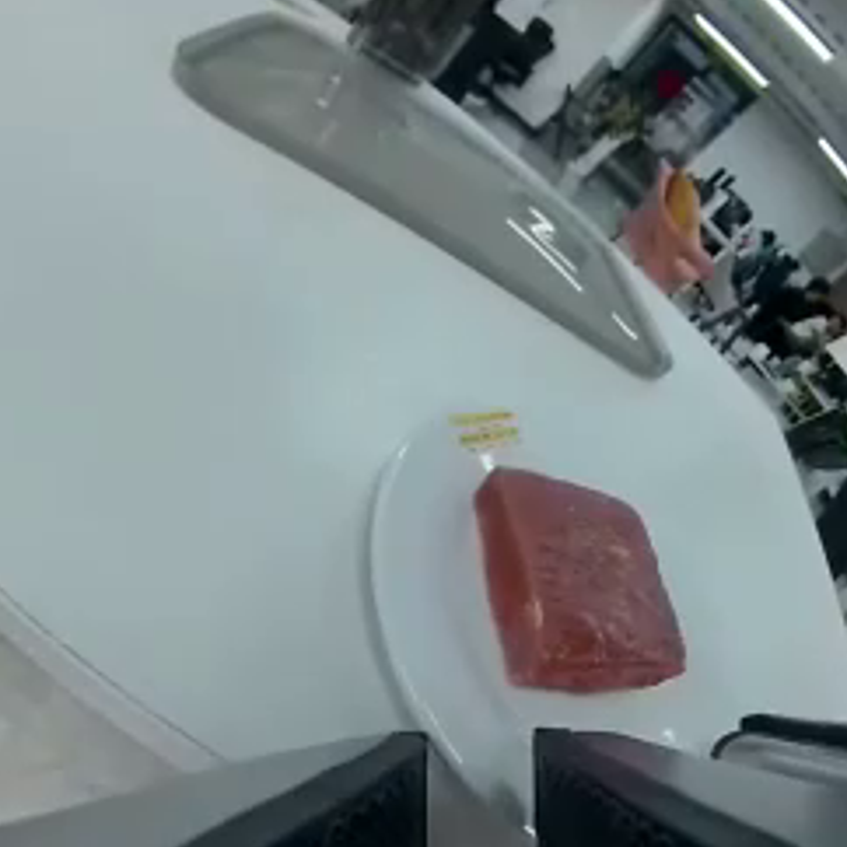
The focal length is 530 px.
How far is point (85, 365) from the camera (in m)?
0.108
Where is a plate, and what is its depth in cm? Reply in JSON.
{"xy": [418, 579], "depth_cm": 13.3}
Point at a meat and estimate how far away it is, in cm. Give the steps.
Position in the image: (575, 586)
Edges: (550, 477), (603, 691)
Apparent size = sqrt((603 - 550)^2 + (691 - 477)^2) = 220 px
True size ≈ 6.3 cm
Depth = focal length * true size / apparent size = 530 * 6.3 / 220 = 15.2 cm
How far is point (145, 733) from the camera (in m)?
0.080
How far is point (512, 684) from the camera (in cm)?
12.9
